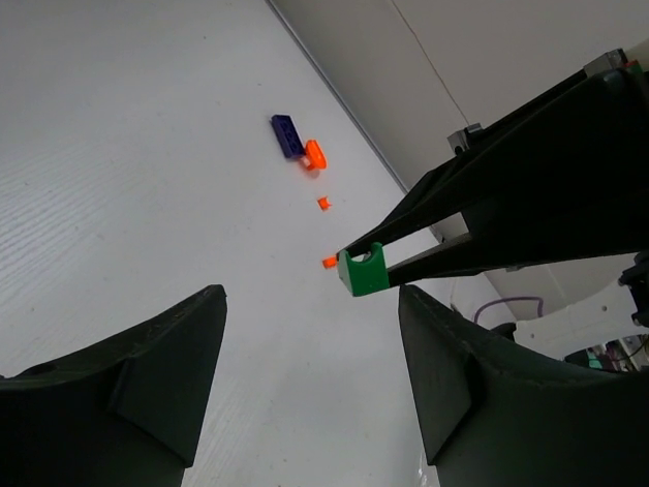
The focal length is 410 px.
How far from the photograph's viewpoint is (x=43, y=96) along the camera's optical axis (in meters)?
0.351

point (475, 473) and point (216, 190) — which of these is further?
point (216, 190)

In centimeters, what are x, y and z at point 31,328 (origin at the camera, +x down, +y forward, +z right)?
(6.1, 28.7, -21.0)

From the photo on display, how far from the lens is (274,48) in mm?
642

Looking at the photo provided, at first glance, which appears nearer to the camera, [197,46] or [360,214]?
[197,46]

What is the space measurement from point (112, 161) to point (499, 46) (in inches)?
24.18

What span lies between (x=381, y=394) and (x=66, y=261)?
0.405 metres

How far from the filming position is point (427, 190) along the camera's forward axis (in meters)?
0.205

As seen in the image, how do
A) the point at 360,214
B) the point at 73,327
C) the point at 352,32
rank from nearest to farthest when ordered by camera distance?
1. the point at 73,327
2. the point at 360,214
3. the point at 352,32

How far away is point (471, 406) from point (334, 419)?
426 millimetres

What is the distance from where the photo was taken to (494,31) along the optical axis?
65.1 cm

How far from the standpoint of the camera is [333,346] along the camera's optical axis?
0.503m

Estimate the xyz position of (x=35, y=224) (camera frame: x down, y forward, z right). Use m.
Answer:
(-0.014, 0.312, -0.224)

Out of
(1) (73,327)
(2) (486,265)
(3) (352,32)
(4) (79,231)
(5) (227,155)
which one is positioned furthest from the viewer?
(3) (352,32)

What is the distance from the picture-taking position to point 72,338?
0.993 feet

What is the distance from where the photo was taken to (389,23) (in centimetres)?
69.4

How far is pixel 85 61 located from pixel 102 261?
0.204 m

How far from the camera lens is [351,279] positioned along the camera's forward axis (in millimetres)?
163

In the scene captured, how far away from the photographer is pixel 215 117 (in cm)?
49.3

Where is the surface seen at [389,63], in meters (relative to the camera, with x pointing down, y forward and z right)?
(-0.326, 0.733, 0.117)

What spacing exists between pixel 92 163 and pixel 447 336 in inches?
14.57

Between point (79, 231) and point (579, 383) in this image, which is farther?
point (79, 231)

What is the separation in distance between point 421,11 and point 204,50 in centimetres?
37.2
